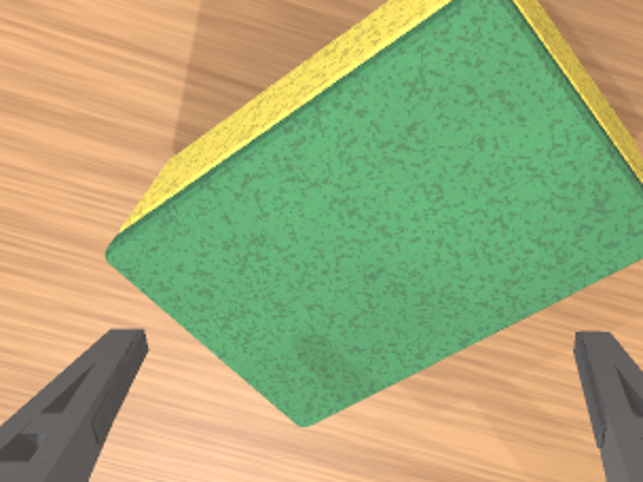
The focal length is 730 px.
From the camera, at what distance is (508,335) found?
188 mm

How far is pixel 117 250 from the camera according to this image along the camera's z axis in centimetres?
14.3

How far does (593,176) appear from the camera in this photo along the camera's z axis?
0.383 feet

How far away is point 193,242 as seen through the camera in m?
0.139

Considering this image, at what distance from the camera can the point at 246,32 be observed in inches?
5.90

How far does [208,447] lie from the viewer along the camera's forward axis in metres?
0.232

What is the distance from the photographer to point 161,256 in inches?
5.61

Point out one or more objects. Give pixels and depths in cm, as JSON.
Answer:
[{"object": "sponge", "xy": [396, 195], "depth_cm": 12.6}]
